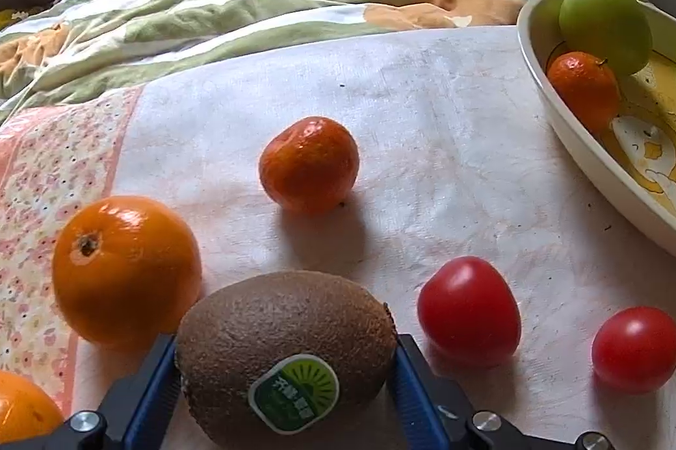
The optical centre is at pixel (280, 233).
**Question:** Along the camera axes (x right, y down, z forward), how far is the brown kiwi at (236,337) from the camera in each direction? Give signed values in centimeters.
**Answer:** (-1.1, 2.4, 9.5)

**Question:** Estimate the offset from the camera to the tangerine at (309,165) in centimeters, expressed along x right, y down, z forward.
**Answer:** (0.9, -2.6, 13.6)

